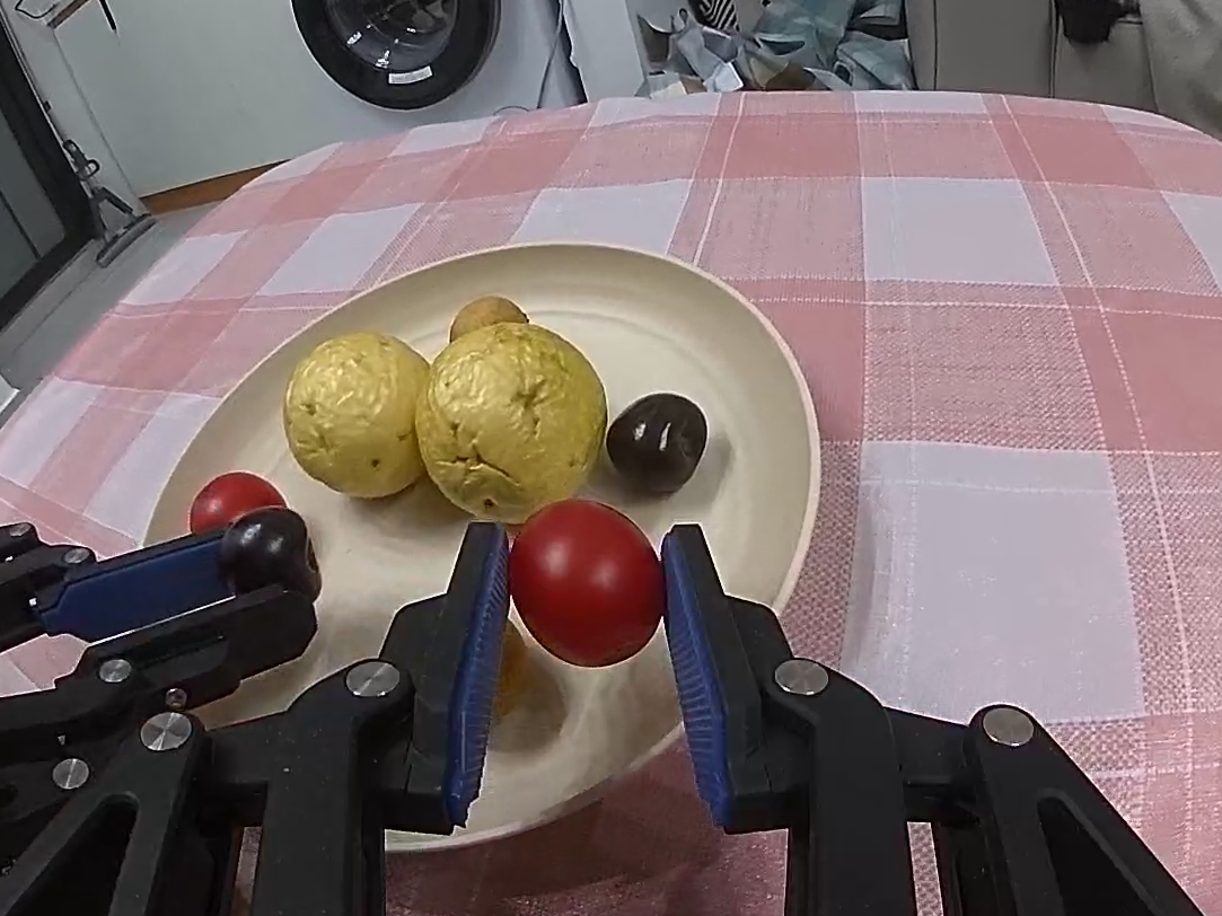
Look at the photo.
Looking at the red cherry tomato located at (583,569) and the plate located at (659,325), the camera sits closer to the red cherry tomato.
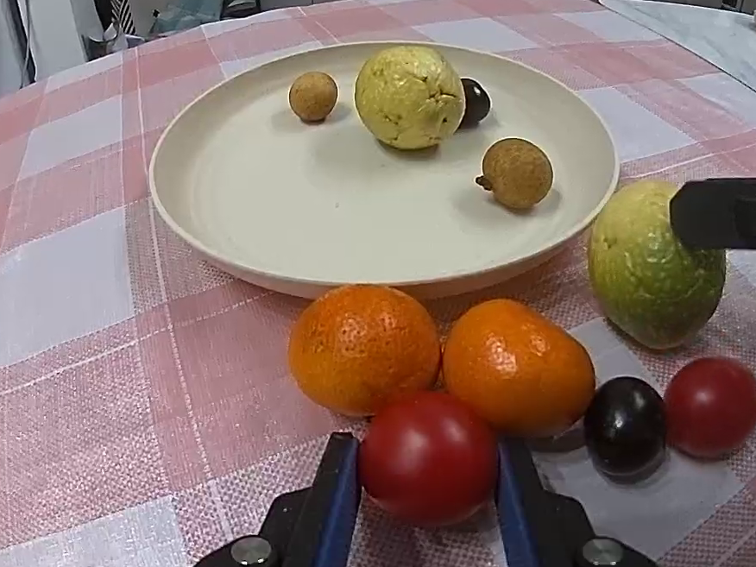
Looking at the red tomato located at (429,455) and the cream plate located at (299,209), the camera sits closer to the red tomato.
